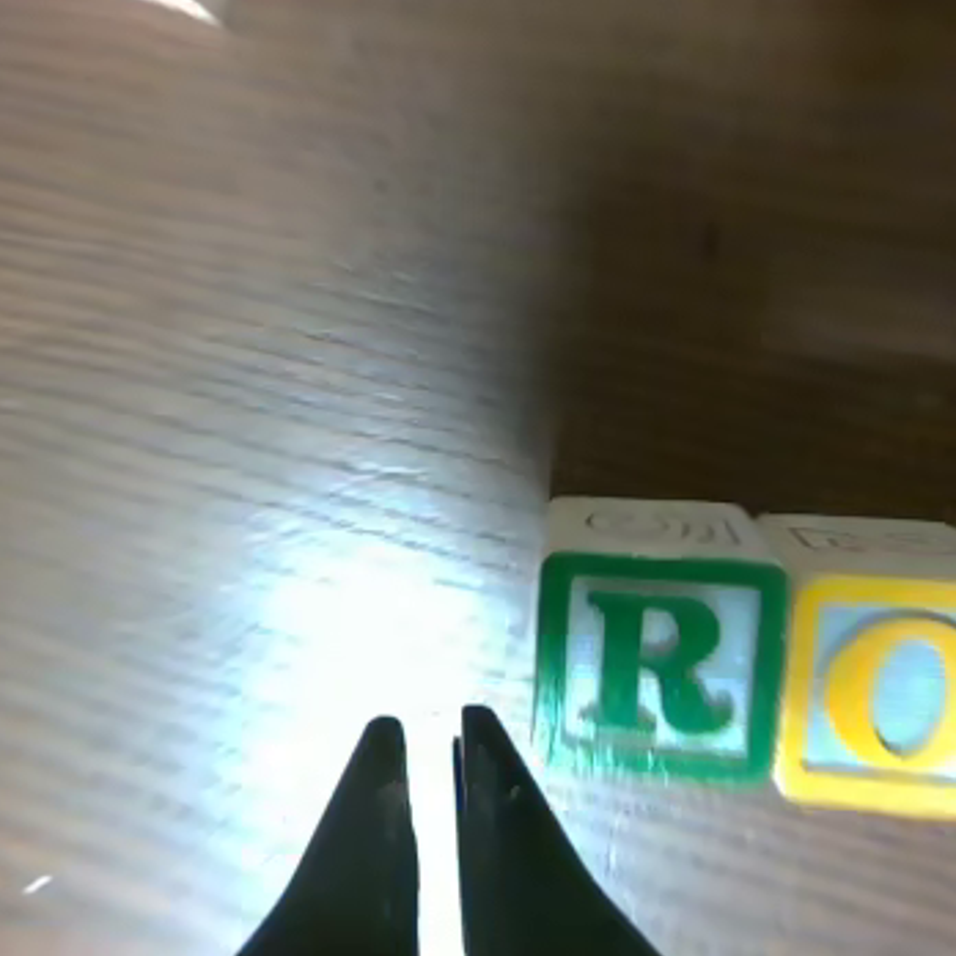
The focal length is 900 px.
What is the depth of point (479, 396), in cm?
14.1
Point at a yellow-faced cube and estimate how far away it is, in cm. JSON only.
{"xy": [921, 666], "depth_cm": 10.7}
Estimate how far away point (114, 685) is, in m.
0.16
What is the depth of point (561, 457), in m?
0.14
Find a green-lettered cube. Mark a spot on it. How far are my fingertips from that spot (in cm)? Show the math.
Where the fingertips would meet: pixel (407, 793), depth ~ 9.5 cm
Green-lettered cube: pixel (657, 570), depth ~ 11.0 cm
Ahead = object depth - fingertip depth = 11.0 - 9.5 = 1.5 cm
Right of the fingertips ~ 3.1 cm
Down from the fingertips ~ -2.2 cm
Total distance = sqrt(ahead**2 + right**2 + down**2) = sqrt(1.5**2 + 3.1**2 + (-2.2)**2) = 4.1 cm
